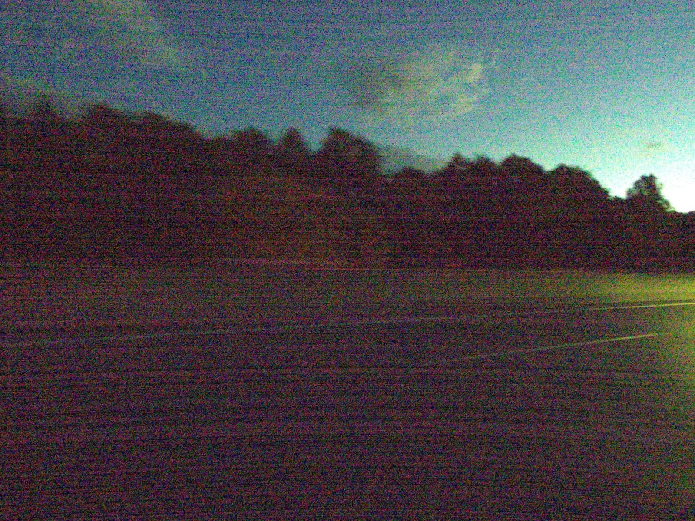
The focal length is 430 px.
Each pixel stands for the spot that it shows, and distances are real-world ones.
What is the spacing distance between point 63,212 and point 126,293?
43.8 meters

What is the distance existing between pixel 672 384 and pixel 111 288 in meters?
9.57

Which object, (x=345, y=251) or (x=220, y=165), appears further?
(x=220, y=165)

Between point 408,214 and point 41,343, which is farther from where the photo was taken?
point 408,214

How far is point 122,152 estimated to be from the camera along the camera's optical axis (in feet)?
162

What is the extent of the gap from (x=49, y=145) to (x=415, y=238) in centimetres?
5049

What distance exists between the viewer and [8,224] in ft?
166

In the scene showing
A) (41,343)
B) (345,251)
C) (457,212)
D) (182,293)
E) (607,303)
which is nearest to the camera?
(41,343)

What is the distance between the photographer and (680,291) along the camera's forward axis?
19.2 m

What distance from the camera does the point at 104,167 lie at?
4648 cm

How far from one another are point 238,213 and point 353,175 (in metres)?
33.0

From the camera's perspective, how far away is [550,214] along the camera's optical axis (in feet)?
246

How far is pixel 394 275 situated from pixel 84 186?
4564 cm

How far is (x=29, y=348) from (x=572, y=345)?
29.6ft

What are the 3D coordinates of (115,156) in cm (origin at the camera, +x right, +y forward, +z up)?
(-2534, 4825, 1098)

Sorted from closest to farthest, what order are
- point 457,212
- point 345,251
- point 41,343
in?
point 41,343 < point 345,251 < point 457,212

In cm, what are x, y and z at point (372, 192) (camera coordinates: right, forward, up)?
(383, 6449, 985)

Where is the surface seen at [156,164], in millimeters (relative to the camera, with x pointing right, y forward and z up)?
(-21187, 48737, 10291)

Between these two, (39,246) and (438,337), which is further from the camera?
(39,246)

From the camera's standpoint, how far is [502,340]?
814 cm

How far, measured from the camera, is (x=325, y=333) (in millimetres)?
8386

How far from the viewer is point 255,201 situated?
32096 millimetres

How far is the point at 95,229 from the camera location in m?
49.8
